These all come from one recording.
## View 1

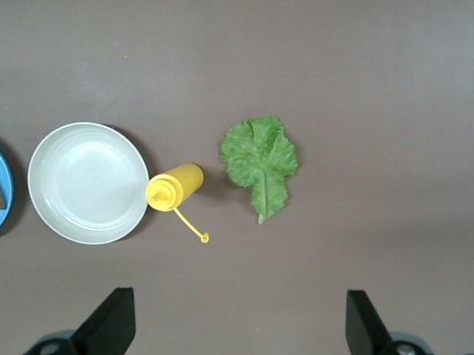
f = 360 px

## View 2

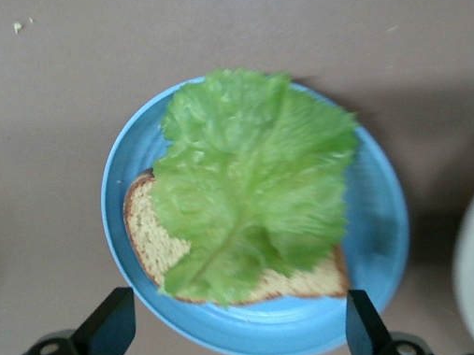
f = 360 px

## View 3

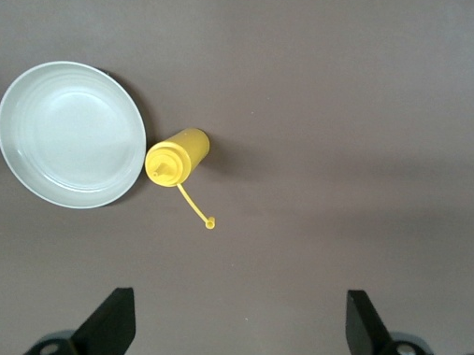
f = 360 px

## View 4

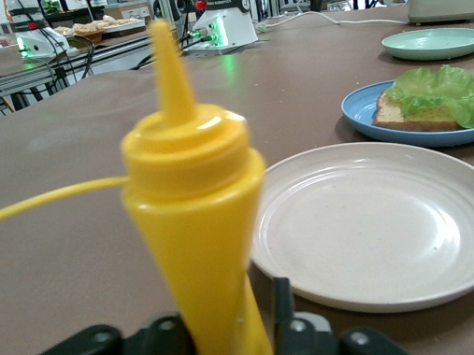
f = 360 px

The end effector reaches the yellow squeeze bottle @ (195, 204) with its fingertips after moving 0.6 cm left, 6.1 cm up and 7.6 cm back.
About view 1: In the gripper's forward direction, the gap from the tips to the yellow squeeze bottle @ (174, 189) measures 28.6 cm.
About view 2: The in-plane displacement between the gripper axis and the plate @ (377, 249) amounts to 7.6 cm right and 0.5 cm up.
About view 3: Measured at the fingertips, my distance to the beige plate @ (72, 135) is 43.8 cm.
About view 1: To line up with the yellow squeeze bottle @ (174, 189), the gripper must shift left.
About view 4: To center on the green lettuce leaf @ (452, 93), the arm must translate right.
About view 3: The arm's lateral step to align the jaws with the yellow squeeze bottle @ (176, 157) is 7.9 cm left.
